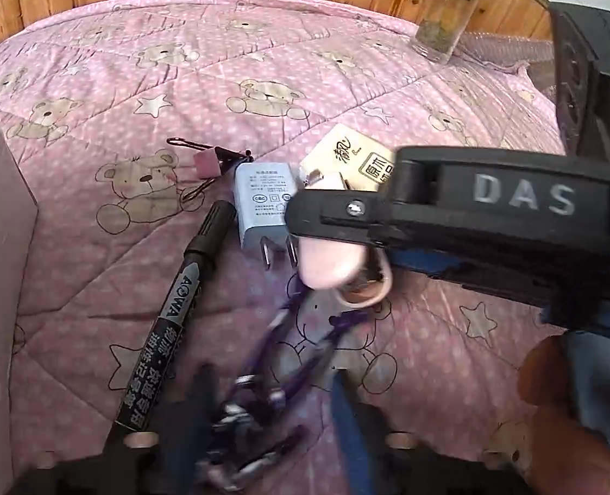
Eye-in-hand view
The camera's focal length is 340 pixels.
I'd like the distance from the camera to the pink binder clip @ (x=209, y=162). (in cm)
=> 16.6 cm.
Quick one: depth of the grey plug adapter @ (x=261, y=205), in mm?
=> 152 mm.
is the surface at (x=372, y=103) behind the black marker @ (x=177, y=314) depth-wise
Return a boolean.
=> True
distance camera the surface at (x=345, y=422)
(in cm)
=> 9.3 cm.
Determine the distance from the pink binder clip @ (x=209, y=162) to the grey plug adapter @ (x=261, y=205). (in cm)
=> 4.1 cm.
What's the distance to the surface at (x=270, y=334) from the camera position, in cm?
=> 13.8 cm.
